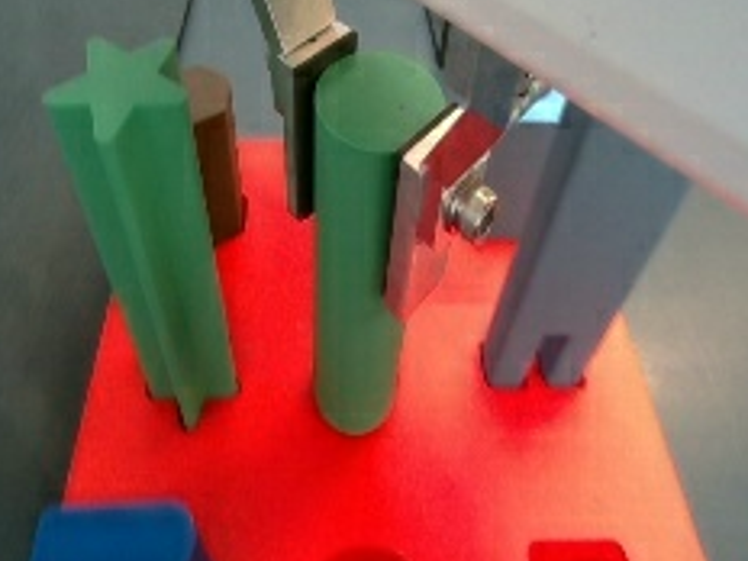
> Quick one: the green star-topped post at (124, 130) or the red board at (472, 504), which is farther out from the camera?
the red board
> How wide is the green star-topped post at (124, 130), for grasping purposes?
0.033 metres
